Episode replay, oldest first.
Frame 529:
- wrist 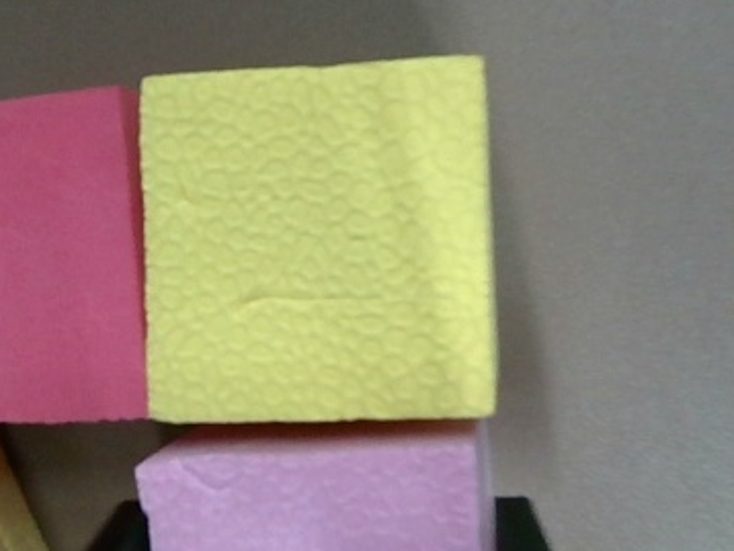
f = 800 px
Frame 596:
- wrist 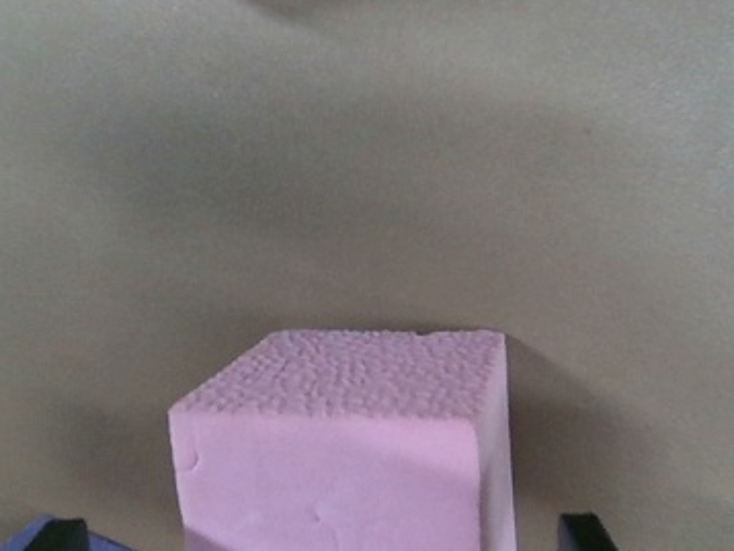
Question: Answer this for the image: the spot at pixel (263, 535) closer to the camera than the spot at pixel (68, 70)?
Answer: Yep

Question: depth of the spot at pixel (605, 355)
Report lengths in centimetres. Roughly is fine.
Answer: Around 19 centimetres

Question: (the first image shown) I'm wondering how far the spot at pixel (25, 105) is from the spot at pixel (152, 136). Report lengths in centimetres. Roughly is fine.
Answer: Around 3 centimetres

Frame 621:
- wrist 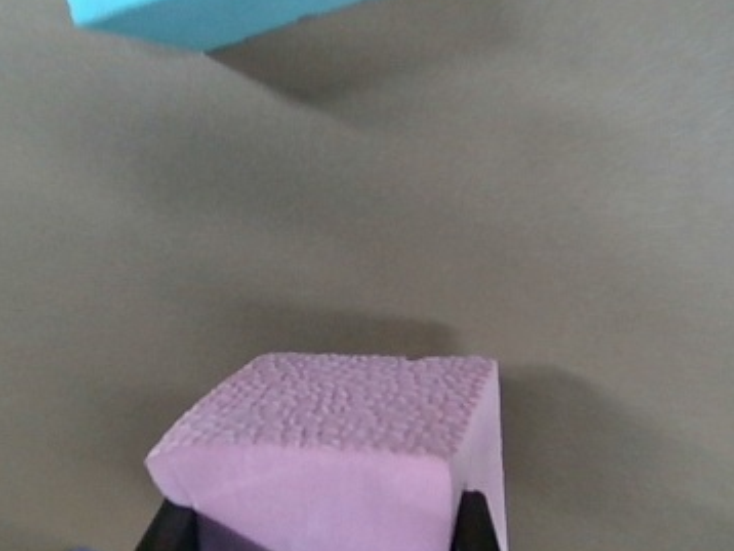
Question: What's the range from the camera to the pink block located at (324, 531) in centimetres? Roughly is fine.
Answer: Around 14 centimetres

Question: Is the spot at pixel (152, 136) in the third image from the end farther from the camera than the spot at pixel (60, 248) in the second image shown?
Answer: Nope

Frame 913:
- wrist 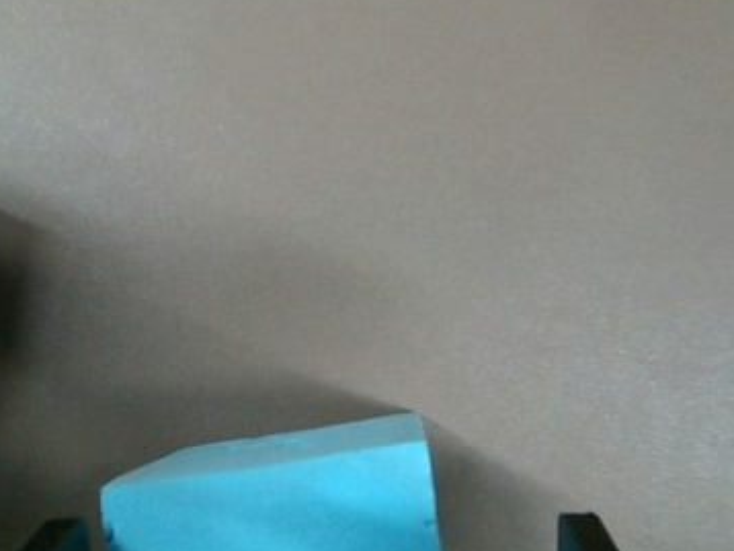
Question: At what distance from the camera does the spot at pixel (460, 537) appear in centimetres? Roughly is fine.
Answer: Around 20 centimetres

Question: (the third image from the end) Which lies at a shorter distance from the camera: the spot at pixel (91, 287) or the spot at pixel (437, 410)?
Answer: The spot at pixel (437, 410)

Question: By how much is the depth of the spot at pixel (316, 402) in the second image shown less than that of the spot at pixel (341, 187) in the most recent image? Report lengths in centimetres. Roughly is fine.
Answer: 6 centimetres

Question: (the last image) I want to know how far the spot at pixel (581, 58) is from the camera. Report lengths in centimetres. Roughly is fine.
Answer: Around 21 centimetres

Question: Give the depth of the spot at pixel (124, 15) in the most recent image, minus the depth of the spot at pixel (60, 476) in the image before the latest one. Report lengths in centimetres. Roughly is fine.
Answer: -4 centimetres

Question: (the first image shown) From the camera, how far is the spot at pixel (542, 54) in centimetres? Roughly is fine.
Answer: Around 19 centimetres

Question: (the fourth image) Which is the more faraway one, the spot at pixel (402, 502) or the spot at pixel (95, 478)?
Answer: The spot at pixel (95, 478)

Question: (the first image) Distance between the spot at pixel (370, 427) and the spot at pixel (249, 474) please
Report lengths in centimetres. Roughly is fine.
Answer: Around 2 centimetres

